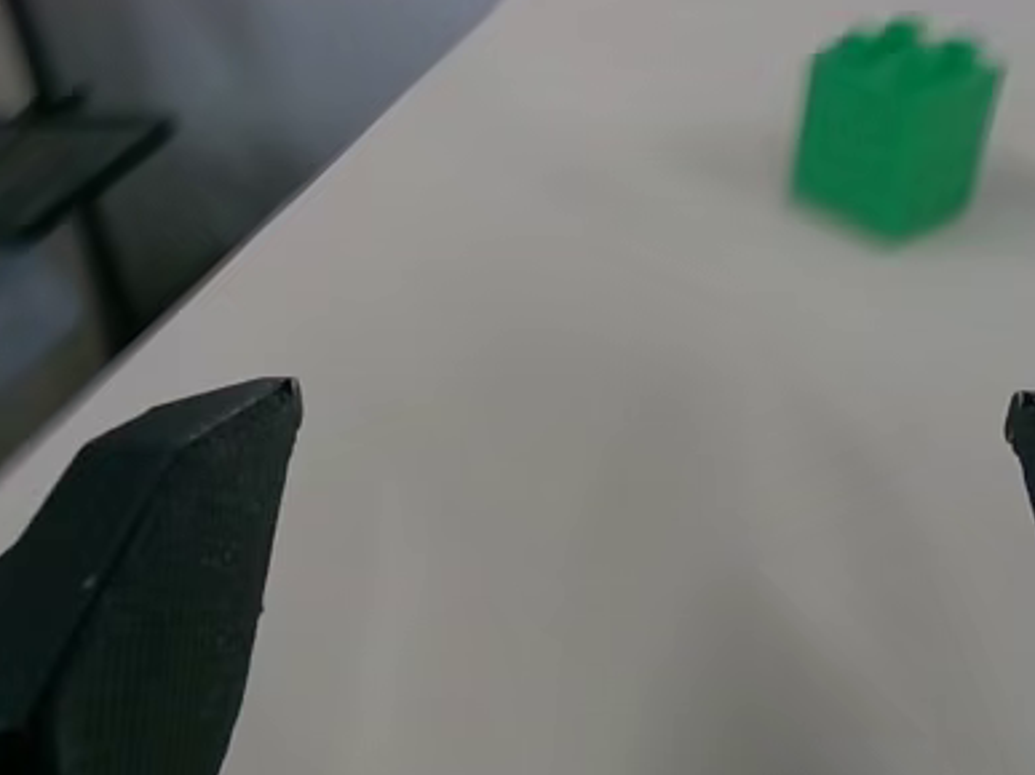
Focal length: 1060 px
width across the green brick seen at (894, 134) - 0.047 m
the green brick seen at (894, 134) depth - 0.252 m
